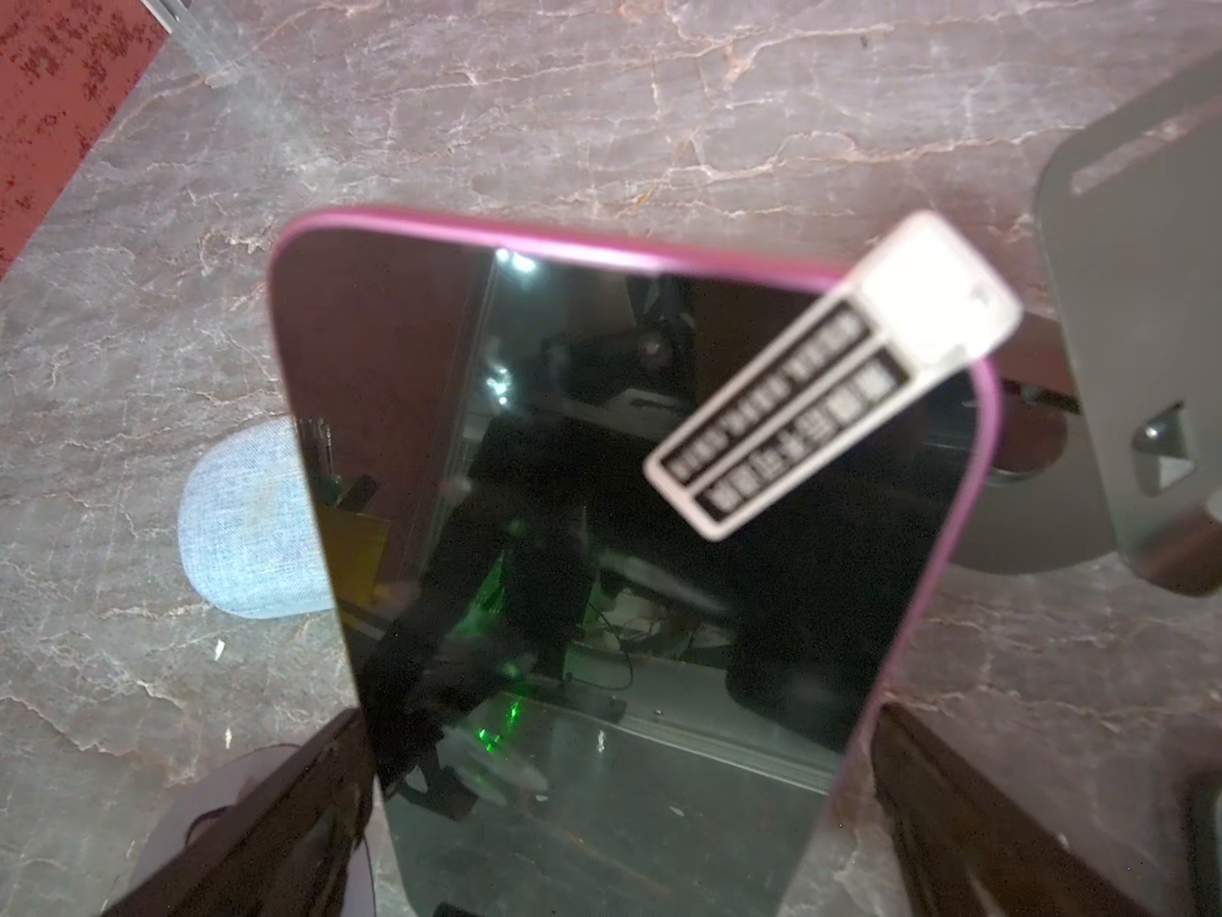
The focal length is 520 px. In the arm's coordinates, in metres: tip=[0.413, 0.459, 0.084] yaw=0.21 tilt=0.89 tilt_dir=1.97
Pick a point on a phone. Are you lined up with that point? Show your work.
Phone: at (627, 556)
Where the gripper would land if lowered straight down: (608, 739)
Offset right in the picture ≈ 0.013 m
Offset up in the picture ≈ 0.021 m
Picture right, in the arm's axes = (cos(yaw), sin(yaw)) = (cos(0.21), sin(0.21)) = (0.978, 0.208)
Picture up, in the arm's axes = (-sin(yaw), cos(yaw)) = (-0.208, 0.978)
Move = offset right · picture right + offset up · picture up = 0.013 · (0.978, 0.208) + 0.021 · (-0.208, 0.978) = (0.008, 0.023) m
Target = tip + move = (0.413, 0.459) + (0.008, 0.023) = (0.421, 0.482) m
Length of the move = √(0.008² + 0.023²) = 0.024 m
Lined up (within 0.02 m)? 0.024 ≥ 0.02, so no
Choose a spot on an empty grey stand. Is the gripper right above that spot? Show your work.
Empty grey stand: at (1190, 318)
Where the gripper would land if lowered straight down: (608, 739)
Offset right in the picture ≈ 0.115 m
Offset up in the picture ≈ 0.070 m
Picture right, in the arm's axes = (cos(yaw), sin(yaw)) = (cos(0.21), sin(0.21)) = (0.978, 0.208)
Picture up, in the arm's axes = (-sin(yaw), cos(yaw)) = (-0.208, 0.978)
Move = offset right · picture right + offset up · picture up = 0.115 · (0.978, 0.208) + 0.070 · (-0.208, 0.978) = (0.098, 0.092) m
Target = tip + move = (0.413, 0.459) + (0.098, 0.092) = (0.511, 0.551) m
Length of the move = √(0.098² + 0.092²) = 0.134 m
Lined up (within 0.02 m)? 0.134 ≥ 0.02, so no
